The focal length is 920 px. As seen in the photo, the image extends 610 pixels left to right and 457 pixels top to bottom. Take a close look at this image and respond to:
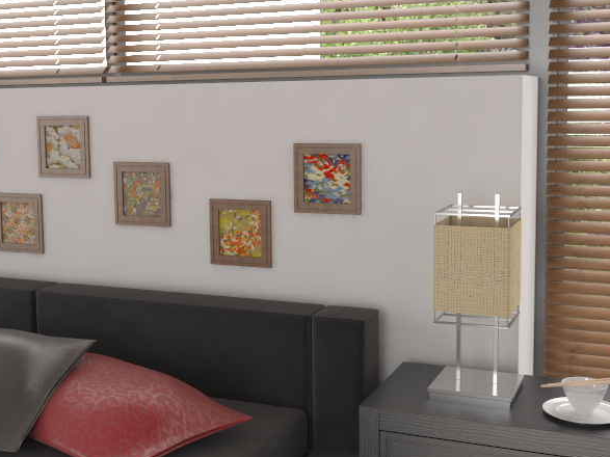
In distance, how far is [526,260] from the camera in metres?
2.59

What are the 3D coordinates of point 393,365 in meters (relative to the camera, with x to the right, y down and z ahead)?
(0.25, 0.38, 2.64)

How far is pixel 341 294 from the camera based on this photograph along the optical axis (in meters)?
2.67

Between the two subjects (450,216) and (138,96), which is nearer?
(450,216)

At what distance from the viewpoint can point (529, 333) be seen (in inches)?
106

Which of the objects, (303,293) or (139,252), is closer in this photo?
(303,293)

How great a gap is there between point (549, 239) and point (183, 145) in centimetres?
111

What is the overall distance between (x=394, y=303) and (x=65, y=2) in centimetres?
160

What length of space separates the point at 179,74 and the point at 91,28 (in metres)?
0.38

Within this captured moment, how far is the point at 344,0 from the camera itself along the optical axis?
9.36 feet

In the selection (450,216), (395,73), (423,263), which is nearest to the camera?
(450,216)

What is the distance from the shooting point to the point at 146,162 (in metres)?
2.83

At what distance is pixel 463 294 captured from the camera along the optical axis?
7.33ft

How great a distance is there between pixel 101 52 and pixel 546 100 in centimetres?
150

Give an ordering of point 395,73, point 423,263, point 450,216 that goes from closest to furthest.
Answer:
point 450,216 → point 423,263 → point 395,73

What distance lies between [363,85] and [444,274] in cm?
62

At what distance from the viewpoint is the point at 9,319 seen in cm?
289

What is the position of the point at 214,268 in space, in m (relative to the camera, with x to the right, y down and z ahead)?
(-0.28, 0.12, 2.81)

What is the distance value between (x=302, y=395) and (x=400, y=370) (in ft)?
0.91

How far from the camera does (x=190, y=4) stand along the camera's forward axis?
9.90ft

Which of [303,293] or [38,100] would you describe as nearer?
[303,293]

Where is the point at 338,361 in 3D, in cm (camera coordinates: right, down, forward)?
(9, 36, 250)

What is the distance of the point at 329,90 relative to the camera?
2.60m
